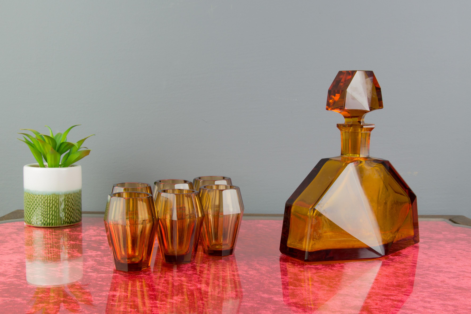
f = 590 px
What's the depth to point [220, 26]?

About 0.832 m.

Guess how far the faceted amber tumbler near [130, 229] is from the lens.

About 0.590 m.

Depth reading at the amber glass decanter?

About 0.642 m.

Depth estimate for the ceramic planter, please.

About 0.750 m.

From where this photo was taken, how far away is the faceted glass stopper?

About 0.647 m.

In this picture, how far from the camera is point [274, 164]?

About 0.856 m.

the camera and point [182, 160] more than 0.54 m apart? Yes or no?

Yes.

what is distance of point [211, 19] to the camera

About 0.831 m.

